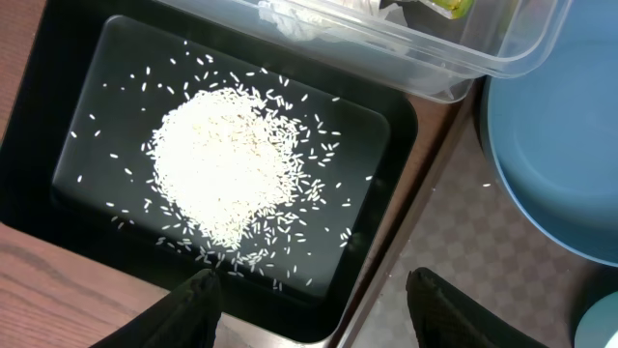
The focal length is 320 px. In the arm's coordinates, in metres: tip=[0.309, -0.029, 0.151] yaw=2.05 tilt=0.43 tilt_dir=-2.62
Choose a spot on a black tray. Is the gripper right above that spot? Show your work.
Black tray: pixel (299, 312)
Spot straight below the gripper: (313, 210)
Offset right in the image ~ -0.010 m
Offset up in the image ~ -0.083 m
Image right, in the arm's axes = (cos(yaw), sin(yaw)) = (cos(2.05), sin(2.05)) = (-0.461, 0.887)
Image up, in the arm's axes = (-sin(yaw), cos(yaw)) = (-0.887, -0.461)
Move = offset right * image right + offset up * image up = -0.010 * (-0.461, 0.887) + (-0.083) * (-0.887, -0.461) = (0.078, 0.029) m
Goal = tip + move = (0.309, -0.029) + (0.078, 0.029) = (0.387, 0.000) m
Length of the move = sqrt(0.078**2 + 0.029**2) = 0.083 m
Lined up (within 0.02 m)? 0.083 >= 0.02, so no
